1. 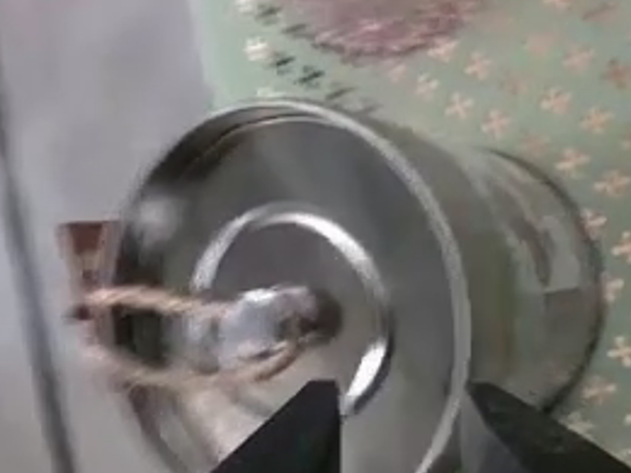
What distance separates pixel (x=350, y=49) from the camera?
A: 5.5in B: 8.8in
B: 8.8in

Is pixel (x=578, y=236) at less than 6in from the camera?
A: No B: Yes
A: No

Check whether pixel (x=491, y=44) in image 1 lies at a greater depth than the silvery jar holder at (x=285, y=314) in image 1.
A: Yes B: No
A: Yes

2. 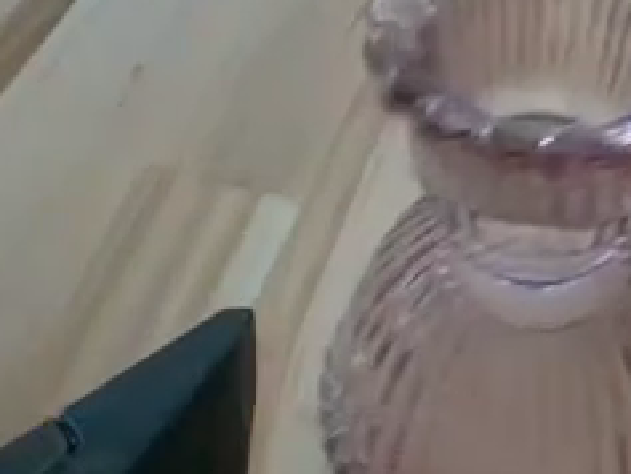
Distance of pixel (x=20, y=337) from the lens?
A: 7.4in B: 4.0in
A: 7.4in

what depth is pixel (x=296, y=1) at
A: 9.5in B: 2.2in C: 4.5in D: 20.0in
A: 9.5in

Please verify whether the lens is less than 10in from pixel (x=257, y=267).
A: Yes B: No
A: Yes

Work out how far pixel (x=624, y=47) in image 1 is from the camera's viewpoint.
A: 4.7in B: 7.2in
B: 7.2in

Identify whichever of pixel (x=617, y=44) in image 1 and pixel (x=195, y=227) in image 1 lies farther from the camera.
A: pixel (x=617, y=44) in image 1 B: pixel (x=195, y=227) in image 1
A: pixel (x=617, y=44) in image 1

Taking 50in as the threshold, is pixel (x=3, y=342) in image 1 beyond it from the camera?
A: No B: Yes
B: Yes

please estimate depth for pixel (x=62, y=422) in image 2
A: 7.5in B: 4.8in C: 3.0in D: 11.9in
C: 3.0in

